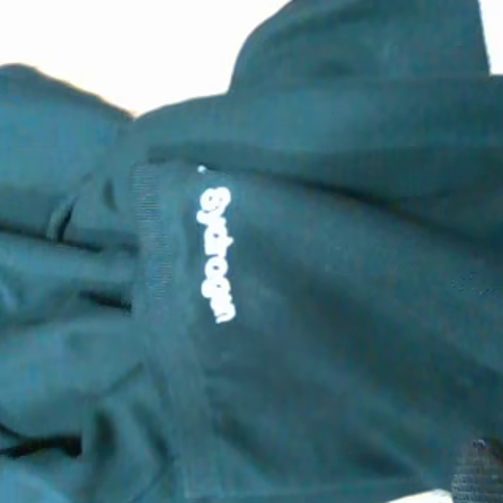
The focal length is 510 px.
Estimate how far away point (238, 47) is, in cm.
21.3
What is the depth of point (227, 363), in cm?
20.8
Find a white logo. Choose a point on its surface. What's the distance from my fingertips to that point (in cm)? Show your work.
Where the fingertips would meet: at (216, 463), depth ~ 9.5 cm
White logo: at (216, 288), depth ~ 19.4 cm
Ahead = object depth - fingertip depth = 19.4 - 9.5 = 9.9 cm
Right of the fingertips ~ 0.0 cm
Down from the fingertips ~ -3.0 cm
Distance = sqrt(ahead**2 + right**2 + down**2) = sqrt(9.9**2 + 0.0**2 + (-3.0)**2) = 10.3 cm
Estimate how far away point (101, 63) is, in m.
0.233
